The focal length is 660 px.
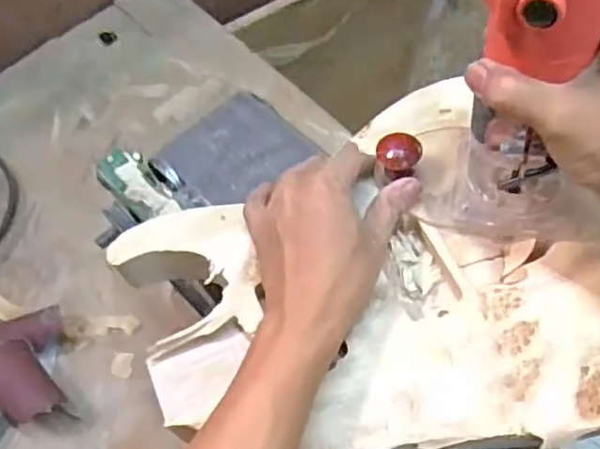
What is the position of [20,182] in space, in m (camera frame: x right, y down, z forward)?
(-0.370, -0.054, 0.951)

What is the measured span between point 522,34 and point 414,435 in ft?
0.809

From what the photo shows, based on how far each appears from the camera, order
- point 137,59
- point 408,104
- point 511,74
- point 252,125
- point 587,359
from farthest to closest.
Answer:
1. point 137,59
2. point 252,125
3. point 408,104
4. point 587,359
5. point 511,74

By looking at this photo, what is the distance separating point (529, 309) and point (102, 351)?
21.94 inches

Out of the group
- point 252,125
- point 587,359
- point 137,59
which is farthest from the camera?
point 137,59

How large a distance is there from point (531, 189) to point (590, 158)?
114 mm

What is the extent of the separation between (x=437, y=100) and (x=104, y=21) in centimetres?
74.0

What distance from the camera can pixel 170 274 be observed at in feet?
1.696

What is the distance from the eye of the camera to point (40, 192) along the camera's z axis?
0.941m

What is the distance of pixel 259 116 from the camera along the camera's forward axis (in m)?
0.619

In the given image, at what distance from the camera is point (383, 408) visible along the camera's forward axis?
1.357ft

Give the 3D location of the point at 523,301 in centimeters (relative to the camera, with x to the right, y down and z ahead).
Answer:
(15.2, 5.2, 43.0)

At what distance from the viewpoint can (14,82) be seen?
105.4 cm

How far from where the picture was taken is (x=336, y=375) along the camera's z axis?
0.426m

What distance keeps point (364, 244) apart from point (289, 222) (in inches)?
1.99

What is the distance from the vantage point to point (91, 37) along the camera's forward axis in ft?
3.565

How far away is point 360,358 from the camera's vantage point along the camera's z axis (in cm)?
42.9

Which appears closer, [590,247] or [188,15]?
[590,247]

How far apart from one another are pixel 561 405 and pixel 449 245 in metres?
0.134

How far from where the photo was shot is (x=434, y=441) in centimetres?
40.4

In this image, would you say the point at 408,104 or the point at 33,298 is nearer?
the point at 408,104

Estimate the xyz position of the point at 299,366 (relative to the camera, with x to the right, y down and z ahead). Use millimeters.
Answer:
(0, 84, 387)

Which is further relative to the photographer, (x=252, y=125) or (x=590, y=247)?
(x=252, y=125)
